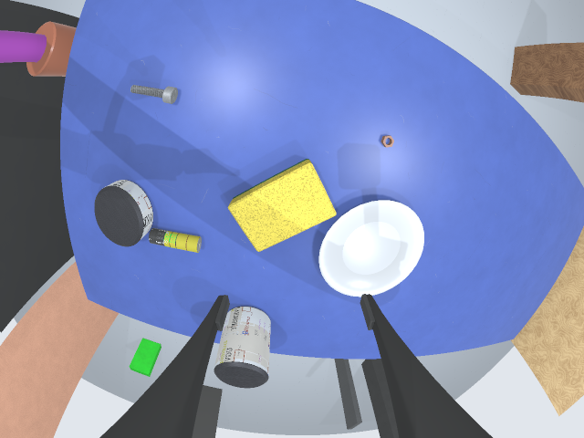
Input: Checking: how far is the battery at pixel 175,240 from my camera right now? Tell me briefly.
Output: 273 millimetres, roughly.
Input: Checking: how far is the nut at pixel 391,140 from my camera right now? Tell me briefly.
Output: 247 millimetres, roughly.
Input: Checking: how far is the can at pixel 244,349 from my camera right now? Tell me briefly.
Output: 269 millimetres, roughly.
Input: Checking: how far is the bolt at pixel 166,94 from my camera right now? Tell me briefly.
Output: 202 millimetres, roughly.
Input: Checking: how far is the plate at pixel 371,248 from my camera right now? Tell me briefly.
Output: 305 millimetres, roughly.
